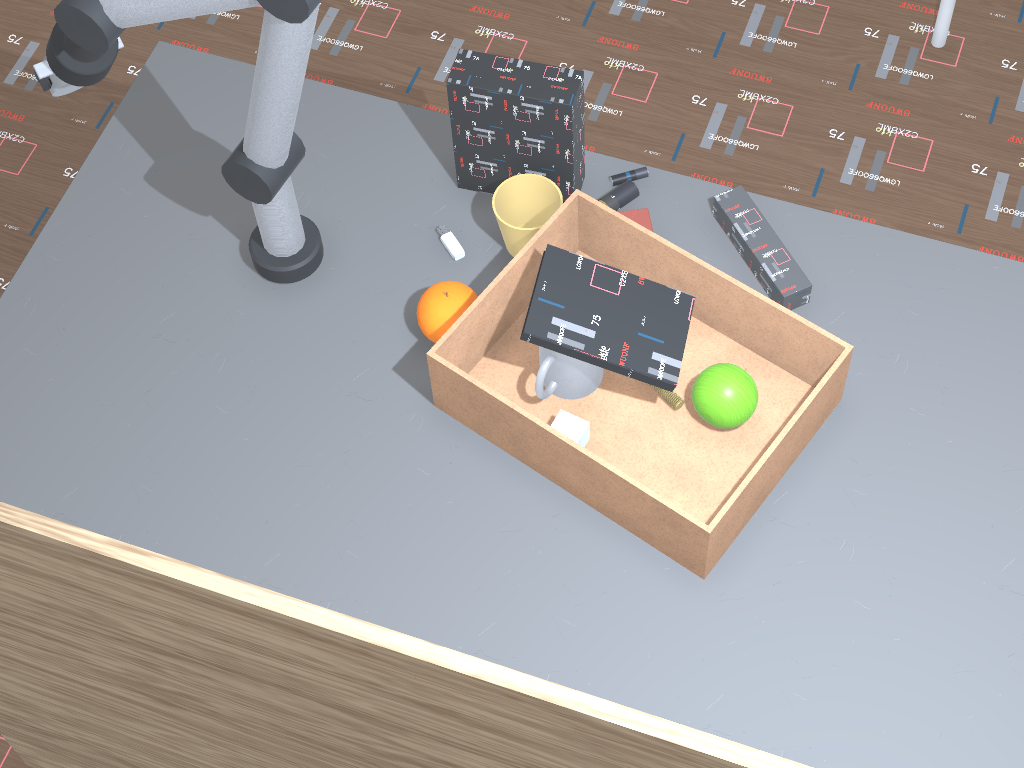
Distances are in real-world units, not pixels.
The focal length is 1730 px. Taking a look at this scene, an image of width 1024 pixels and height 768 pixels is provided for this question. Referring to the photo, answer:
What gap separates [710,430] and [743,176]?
1.311 m

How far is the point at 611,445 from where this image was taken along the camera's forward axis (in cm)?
209.5

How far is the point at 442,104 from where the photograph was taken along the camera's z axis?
11.281 feet

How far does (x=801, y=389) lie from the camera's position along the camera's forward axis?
6.973 feet

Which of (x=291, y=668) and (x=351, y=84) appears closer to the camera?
(x=291, y=668)

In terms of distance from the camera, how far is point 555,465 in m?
2.034

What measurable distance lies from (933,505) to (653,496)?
14.10 inches

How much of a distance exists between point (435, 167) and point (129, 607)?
76.6 cm

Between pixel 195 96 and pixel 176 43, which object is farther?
pixel 176 43

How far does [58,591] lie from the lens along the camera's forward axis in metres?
1.929

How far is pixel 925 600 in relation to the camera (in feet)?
6.482

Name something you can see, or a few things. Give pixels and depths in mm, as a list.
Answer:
- battery (629, 176): 2296 mm
- cup (524, 208): 2254 mm

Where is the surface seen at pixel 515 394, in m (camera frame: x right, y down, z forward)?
(0.004, 0.013, 2.139)

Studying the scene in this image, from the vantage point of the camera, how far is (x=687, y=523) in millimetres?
1917

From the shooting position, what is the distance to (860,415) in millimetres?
2106

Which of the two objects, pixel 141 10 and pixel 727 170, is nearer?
pixel 141 10

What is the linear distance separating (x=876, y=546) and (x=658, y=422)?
0.983 feet

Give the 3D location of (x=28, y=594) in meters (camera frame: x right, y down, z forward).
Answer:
(-0.553, 0.241, 1.979)
